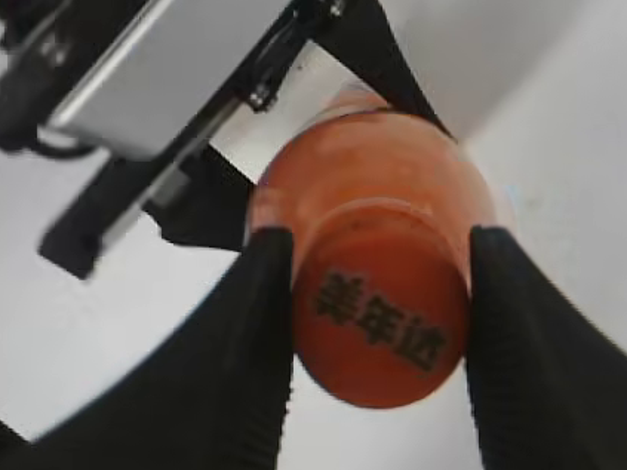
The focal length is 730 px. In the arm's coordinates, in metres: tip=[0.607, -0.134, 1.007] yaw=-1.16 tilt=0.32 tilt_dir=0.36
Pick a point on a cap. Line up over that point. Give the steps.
Cap: pixel (378, 316)
Going straight down, the gripper lands at: (383, 287)
Offset right in the image ≈ -0.001 m
Offset up in the image ≈ -0.002 m
Image right, in the arm's axes = (cos(yaw), sin(yaw)) = (cos(-1.16), sin(-1.16)) = (0.399, -0.917)
Image up, in the arm's axes = (-sin(yaw), cos(yaw)) = (0.917, 0.399)
Move = offset right · image right + offset up · image up = -0.001 · (0.399, -0.917) + (-0.002) · (0.917, 0.399) = (-0.002, 0.000) m
Target = tip + move = (0.607, -0.134) + (-0.002, 0.000) = (0.605, -0.134) m
Length of the move = √((-0.002)² + 0.000²) = 0.002 m
Lined up before the move (within 0.02 m)? 0.002 < 0.02, so yes
